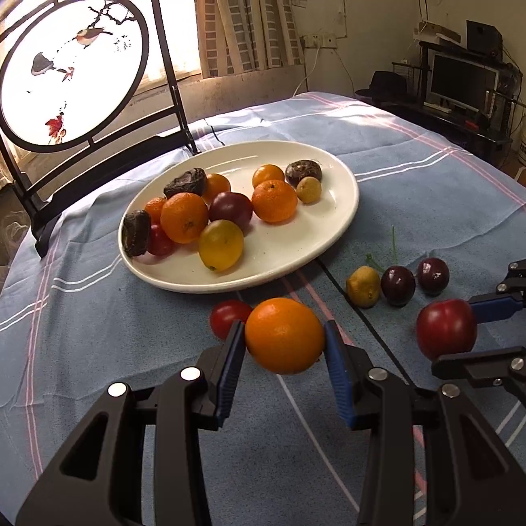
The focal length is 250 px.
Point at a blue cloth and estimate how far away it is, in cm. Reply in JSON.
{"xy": [76, 325], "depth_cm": 18.1}
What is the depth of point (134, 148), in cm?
35.0
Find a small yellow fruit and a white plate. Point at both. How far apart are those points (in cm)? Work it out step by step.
Small yellow fruit: at (362, 285), depth: about 16.5 cm
White plate: at (274, 249), depth: about 21.6 cm
Gap across the image: about 6.8 cm
Depth gap = 21.6 - 16.5 = 5.1 cm
Total distance = sqrt(gap across the image^2 + depth gap^2) = sqrt(6.8^2 + 5.1^2) = 8.5 cm
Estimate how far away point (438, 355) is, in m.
0.11
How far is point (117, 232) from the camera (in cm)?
28.2
